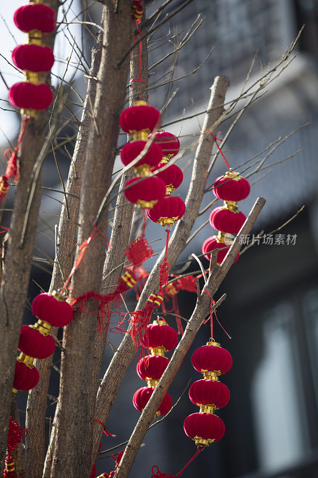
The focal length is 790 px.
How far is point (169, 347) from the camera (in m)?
1.195
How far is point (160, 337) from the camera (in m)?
1.179
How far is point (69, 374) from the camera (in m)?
1.003
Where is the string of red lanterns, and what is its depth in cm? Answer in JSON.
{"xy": [209, 394], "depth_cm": 111.5}
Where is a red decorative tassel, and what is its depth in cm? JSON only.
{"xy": [105, 299], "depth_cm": 100.5}
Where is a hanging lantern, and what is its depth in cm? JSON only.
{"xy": [30, 95], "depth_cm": 96.9}
